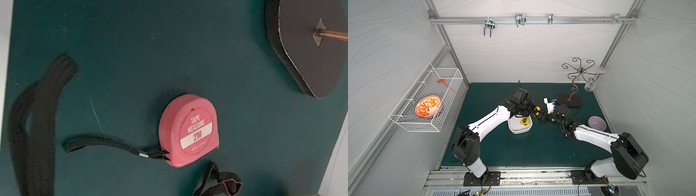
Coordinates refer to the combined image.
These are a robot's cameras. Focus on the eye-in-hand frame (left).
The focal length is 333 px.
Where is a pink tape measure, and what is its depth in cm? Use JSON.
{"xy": [188, 131], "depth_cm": 29.1}
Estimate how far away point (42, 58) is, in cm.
20.8
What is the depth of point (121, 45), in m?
0.25
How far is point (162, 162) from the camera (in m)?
0.30
